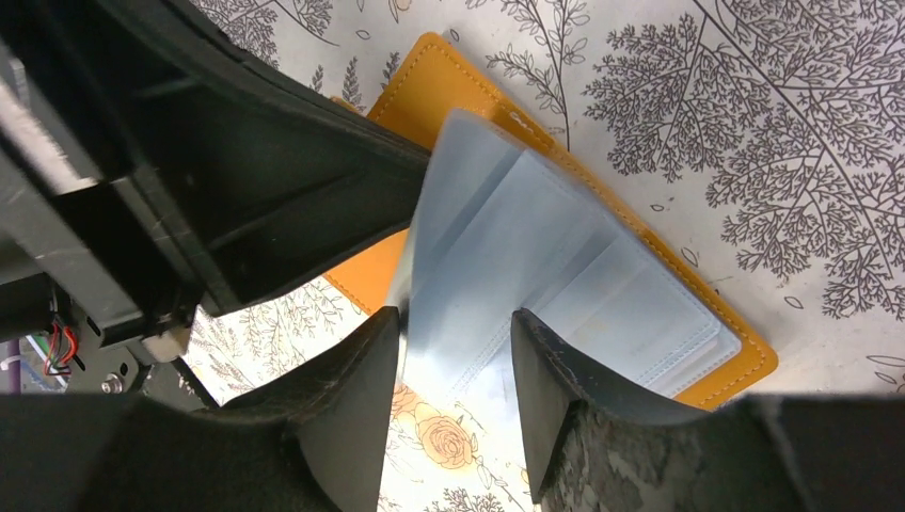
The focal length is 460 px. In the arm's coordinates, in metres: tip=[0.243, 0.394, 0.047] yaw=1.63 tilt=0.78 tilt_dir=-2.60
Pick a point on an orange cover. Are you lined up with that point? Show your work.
Orange cover: at (438, 84)
Going straight down, the gripper lands at: (454, 318)
Error right in the picture: about -0.014 m
Error up in the picture: about 0.075 m
Picture right, in the arm's axes = (cos(yaw), sin(yaw)) = (cos(1.63), sin(1.63)) = (-0.059, 0.998)
Picture up, in the arm's axes = (-sin(yaw), cos(yaw)) = (-0.998, -0.059)
Move = error right * picture right + error up * picture up = -0.014 * (-0.059, 0.998) + 0.075 * (-0.998, -0.059) = (-0.074, -0.018) m
Goal = tip + move = (0.243, 0.394) + (-0.074, -0.018) = (0.169, 0.376) m
Distance to move = sqrt((-0.074)^2 + (-0.018)^2) = 0.076 m
Lined up (within 0.02 m)? 0.076 >= 0.02, so no
